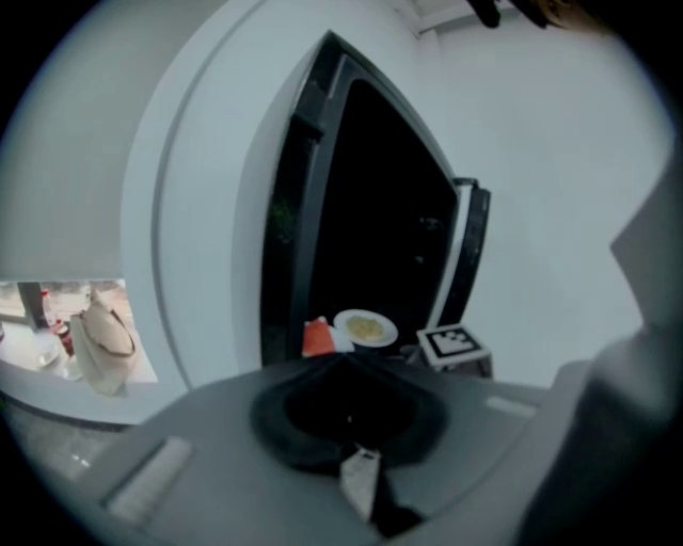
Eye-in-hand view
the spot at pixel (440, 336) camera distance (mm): 160
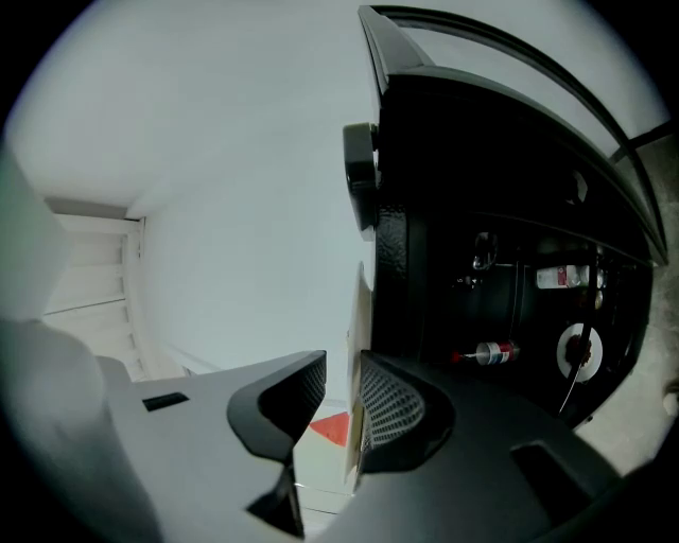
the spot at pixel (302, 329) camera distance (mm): 510
